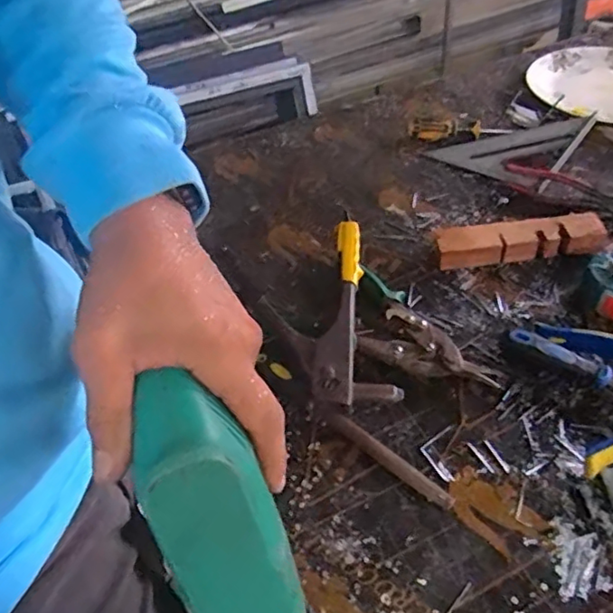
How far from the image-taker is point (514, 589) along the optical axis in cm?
45.0

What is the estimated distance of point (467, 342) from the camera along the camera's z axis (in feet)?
2.027

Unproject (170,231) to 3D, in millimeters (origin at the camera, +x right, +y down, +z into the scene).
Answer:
(-72, -40, 311)

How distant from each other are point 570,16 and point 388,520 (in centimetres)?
176.9

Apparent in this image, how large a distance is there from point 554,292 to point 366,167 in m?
0.320

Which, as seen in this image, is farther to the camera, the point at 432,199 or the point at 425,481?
the point at 432,199

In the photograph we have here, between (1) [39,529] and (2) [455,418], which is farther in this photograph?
(2) [455,418]

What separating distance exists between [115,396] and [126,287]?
5.4 centimetres

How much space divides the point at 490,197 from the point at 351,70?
1.125 metres

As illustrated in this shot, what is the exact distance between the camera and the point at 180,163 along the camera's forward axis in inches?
12.72

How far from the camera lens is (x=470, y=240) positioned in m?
0.685

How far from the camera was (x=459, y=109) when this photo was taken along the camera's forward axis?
948 millimetres

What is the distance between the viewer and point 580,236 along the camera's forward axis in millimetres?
681

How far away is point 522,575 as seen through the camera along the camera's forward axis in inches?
18.00

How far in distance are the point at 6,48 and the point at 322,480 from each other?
39.9 cm

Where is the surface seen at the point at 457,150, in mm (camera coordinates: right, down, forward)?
(222, -230, 862)

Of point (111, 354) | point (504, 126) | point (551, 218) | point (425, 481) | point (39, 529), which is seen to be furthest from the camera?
point (504, 126)

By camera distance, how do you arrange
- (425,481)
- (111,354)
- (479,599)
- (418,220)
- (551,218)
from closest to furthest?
(111,354), (479,599), (425,481), (551,218), (418,220)

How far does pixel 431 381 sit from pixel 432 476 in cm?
9.8

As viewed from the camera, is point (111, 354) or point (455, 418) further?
point (455, 418)

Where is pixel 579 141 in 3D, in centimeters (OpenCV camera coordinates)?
(38.7, -23.4, 83.0)

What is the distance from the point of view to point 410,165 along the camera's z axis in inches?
33.28

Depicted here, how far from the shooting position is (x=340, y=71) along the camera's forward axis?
5.791 feet
